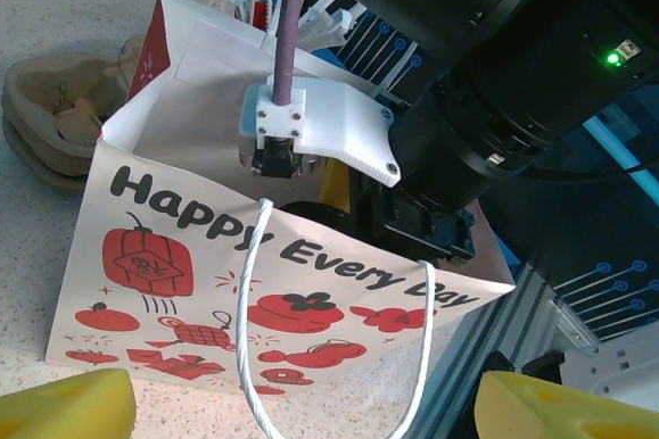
How far must I translate sideways so my jaws align with the red-and-white gift bag at pixel (147, 304), in inches? Digits only. Count right as positive. -> -3.5
If the gripper moves 2.1 in in the direction it points, is it still short of the red-and-white gift bag at pixel (147, 304), or not? -> yes
